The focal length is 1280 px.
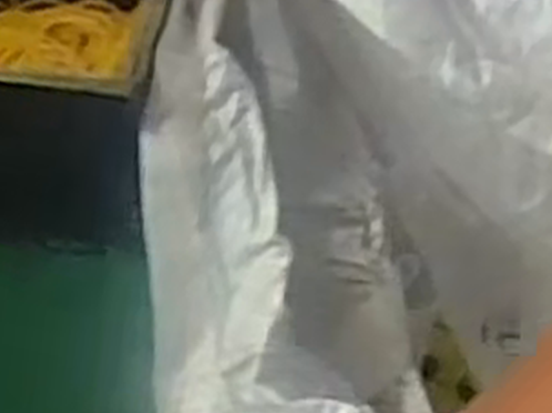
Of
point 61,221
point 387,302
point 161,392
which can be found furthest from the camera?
point 387,302

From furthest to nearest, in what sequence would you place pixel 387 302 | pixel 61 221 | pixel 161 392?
pixel 387 302 → pixel 61 221 → pixel 161 392

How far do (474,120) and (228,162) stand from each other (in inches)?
4.35

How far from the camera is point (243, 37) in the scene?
596mm

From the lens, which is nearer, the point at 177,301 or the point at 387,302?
the point at 177,301

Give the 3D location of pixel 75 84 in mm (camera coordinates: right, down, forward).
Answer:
(-82, -51, 526)

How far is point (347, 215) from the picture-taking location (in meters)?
0.662

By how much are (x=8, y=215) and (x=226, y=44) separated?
0.422 feet

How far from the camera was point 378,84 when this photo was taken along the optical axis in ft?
2.065

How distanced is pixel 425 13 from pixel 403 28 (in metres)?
0.014

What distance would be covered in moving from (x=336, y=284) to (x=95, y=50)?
0.555ft

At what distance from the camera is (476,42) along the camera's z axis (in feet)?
1.922

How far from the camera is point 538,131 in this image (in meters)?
0.583

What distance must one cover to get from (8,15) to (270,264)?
0.634 ft

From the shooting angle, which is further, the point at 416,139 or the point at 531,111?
the point at 416,139

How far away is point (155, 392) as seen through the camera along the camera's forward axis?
20.95 inches

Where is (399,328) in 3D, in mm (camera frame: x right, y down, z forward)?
(64, 64, 681)

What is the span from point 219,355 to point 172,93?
0.372 feet

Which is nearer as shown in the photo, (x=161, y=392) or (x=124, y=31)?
(x=161, y=392)

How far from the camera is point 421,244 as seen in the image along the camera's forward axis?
28.92 inches

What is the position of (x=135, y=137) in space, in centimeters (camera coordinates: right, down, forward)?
(-5.9, -2.9, 53.6)

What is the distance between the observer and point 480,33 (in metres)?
0.590

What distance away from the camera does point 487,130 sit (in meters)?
0.578
